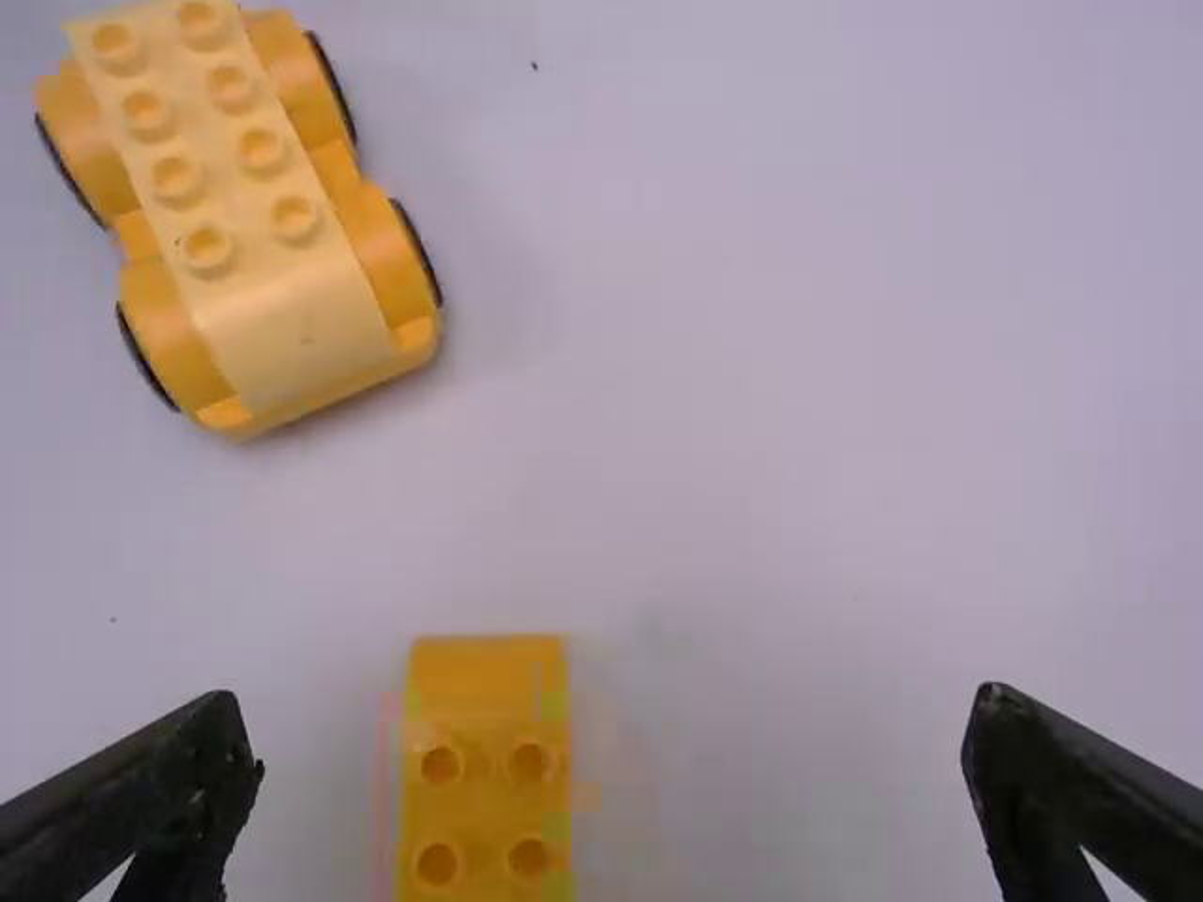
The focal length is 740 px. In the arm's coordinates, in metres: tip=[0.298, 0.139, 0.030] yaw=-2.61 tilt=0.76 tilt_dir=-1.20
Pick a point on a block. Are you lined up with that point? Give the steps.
Block: pixel (484, 763)
Spot straight below the gripper: (574, 715)
Offset right in the image: about -0.016 m
Offset up in the image: about -0.008 m
Image right, in the arm's axes = (cos(yaw), sin(yaw)) = (cos(-2.61), sin(-2.61)) = (-0.862, -0.507)
Image up, in the arm's axes = (-sin(yaw), cos(yaw)) = (0.507, -0.862)
Move = offset right * image right + offset up * image up = -0.016 * (-0.862, -0.507) + (-0.008) * (0.507, -0.862) = (0.010, 0.015) m
Goal = tip + move = (0.298, 0.139) + (0.010, 0.015) = (0.308, 0.154) m
Length of the move = sqrt(0.010^2 + 0.015^2) = 0.018 m
Lined up (within 0.02 m)? 0.018 < 0.02, so yes
